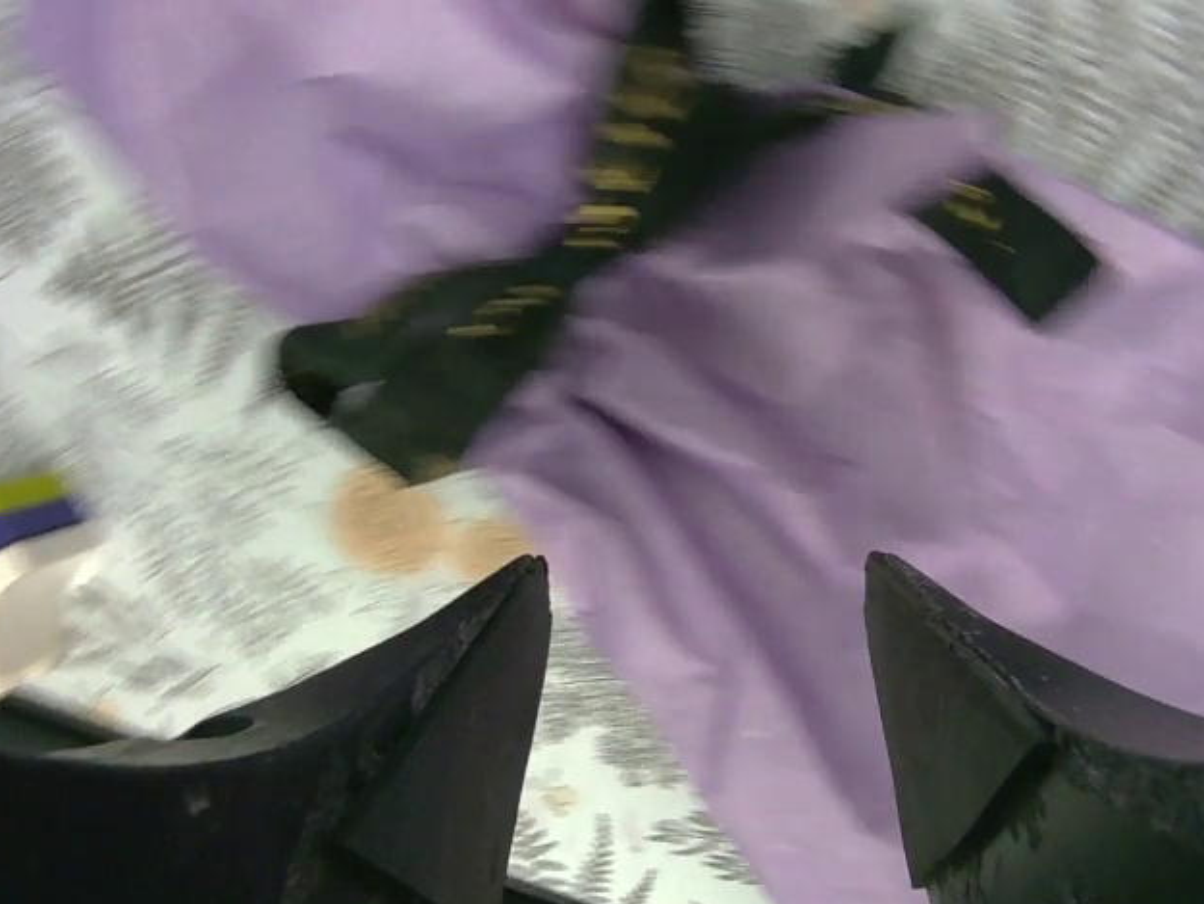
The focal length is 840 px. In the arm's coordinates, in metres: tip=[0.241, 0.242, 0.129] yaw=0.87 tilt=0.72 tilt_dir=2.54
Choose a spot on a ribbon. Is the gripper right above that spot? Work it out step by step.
Ribbon: at (465, 357)
Where the gripper would land: (734, 495)
Offset right in the picture ≈ -0.066 m
Offset up in the picture ≈ 0.038 m
Picture right, in the arm's axes = (cos(yaw), sin(yaw)) = (cos(0.87), sin(0.87)) = (0.645, 0.764)
Picture up, in the arm's axes = (-sin(yaw), cos(yaw)) = (-0.764, 0.645)
Move = offset right × picture right + offset up × picture up = -0.066 × (0.645, 0.764) + 0.038 × (-0.764, 0.645) = (-0.072, -0.026) m
New position = tip + move = (0.241, 0.242) + (-0.072, -0.026) = (0.169, 0.216) m
Distance to move = √((-0.072)² + (-0.026)²) = 0.077 m
Lined up (within 0.02 m)? 0.077 ≥ 0.02, so no
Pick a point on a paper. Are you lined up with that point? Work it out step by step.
Paper: at (889, 423)
Where the gripper would land: (734, 495)
Offset right in the picture ≈ 0.042 m
Offset up in the picture ≈ 0.018 m
Picture right, in the arm's axes = (cos(yaw), sin(yaw)) = (cos(0.87), sin(0.87)) = (0.645, 0.764)
Picture up, in the arm's axes = (-sin(yaw), cos(yaw)) = (-0.764, 0.645)
Move = offset right × picture right + offset up × picture up = 0.042 × (0.645, 0.764) + 0.018 × (-0.764, 0.645) = (0.013, 0.044) m
New position = tip + move = (0.241, 0.242) + (0.013, 0.044) = (0.254, 0.286) m
Distance to move = √(0.013² + 0.044²) = 0.046 m
Lined up (within 0.02 m)? 0.046 ≥ 0.02, so no
